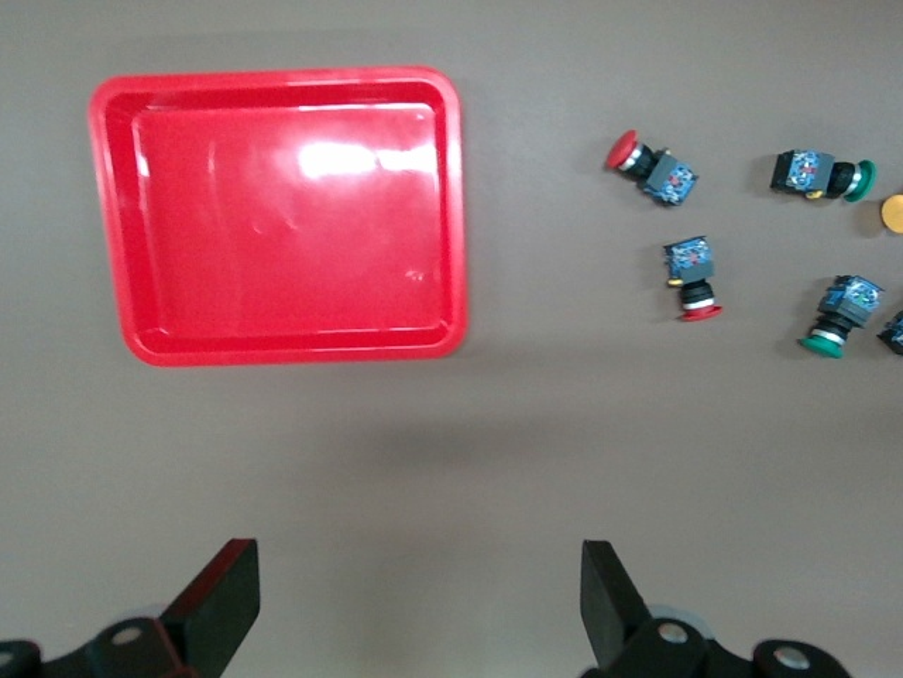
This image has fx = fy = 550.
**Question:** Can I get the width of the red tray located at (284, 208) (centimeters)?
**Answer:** 32.8

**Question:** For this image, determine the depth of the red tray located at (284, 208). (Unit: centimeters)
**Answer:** 52.7

